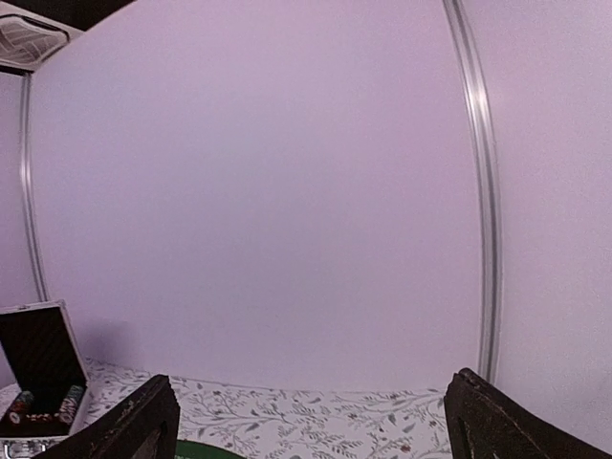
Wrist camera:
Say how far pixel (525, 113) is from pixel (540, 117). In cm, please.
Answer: 2 centimeters
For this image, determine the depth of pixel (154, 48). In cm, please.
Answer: 60 centimeters
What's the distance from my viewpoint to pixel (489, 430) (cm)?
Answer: 7 centimeters
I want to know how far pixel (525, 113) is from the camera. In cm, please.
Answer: 34 centimeters
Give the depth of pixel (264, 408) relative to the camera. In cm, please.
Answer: 56 centimeters
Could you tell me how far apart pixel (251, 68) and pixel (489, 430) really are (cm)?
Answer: 62 centimeters
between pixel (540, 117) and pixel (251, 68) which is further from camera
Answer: pixel (251, 68)
